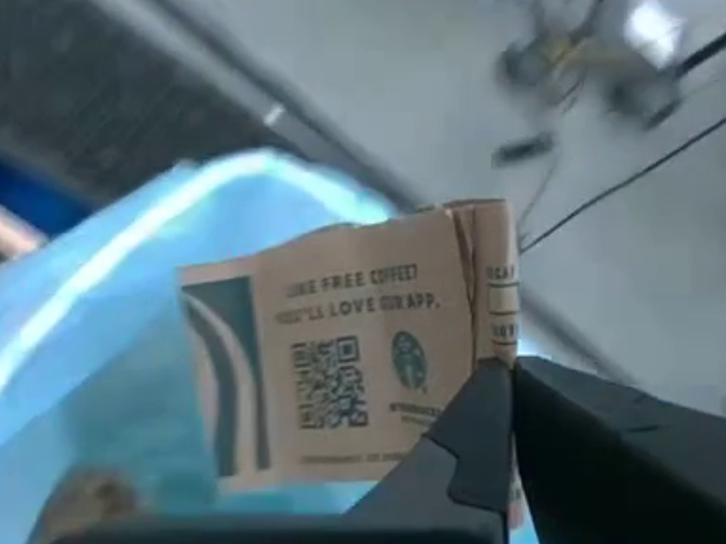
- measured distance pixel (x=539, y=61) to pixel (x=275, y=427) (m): 2.33
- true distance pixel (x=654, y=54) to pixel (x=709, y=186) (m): 0.69
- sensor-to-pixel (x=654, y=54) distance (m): 2.44
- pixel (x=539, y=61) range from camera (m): 2.22
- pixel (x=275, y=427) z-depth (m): 0.15
